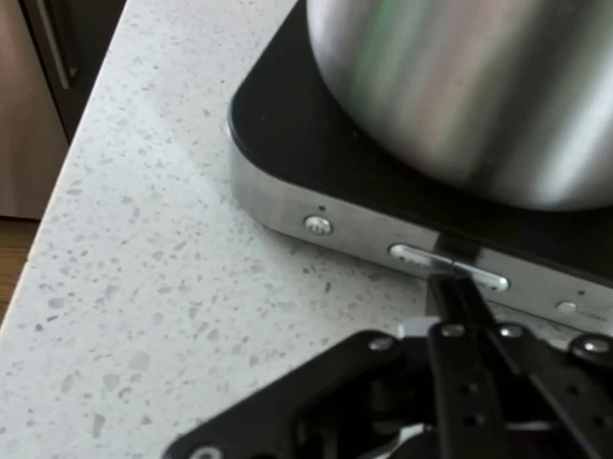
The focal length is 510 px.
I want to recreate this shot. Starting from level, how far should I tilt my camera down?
Around 52°.

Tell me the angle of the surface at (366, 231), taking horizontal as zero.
Around 89°.

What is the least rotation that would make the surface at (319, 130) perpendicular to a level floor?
Around 88°.

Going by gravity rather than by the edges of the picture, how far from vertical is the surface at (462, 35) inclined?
Around 9°.

